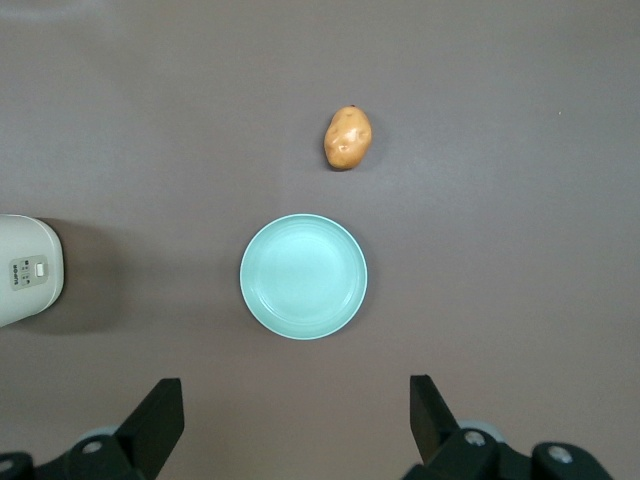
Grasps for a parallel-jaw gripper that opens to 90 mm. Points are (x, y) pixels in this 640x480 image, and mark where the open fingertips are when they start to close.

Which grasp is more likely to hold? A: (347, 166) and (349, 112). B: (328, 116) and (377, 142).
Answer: B

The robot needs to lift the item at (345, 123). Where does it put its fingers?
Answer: [[322, 127], [373, 153]]

